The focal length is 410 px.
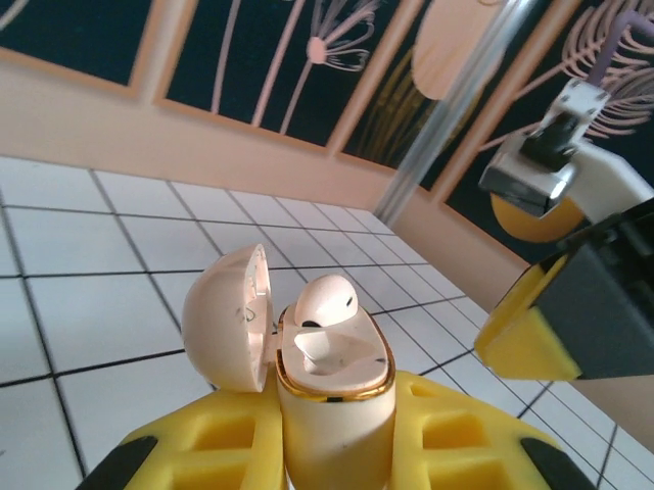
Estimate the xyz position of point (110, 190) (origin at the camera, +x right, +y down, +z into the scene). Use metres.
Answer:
(-0.255, -0.068, 0.478)

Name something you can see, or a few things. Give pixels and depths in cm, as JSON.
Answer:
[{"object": "charging case", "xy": [332, 408], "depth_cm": 6.5}]

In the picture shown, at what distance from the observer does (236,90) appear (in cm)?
55.3

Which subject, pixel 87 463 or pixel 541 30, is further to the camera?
pixel 541 30

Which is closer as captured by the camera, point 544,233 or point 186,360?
point 186,360

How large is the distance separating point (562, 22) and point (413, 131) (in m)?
0.33

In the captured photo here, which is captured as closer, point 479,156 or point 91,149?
point 91,149

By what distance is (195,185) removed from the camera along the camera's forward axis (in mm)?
604

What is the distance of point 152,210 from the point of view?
1.592 feet

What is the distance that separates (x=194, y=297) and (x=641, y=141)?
835 mm

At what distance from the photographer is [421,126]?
2.868ft

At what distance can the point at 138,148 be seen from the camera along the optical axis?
518mm

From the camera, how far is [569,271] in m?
0.17

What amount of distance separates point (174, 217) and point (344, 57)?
1.203ft

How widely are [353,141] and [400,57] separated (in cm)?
16.5

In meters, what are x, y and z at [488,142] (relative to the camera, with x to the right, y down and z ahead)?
(0.338, -0.217, 0.830)

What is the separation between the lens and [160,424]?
6.6 centimetres

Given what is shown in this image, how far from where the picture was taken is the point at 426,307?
2.101 ft
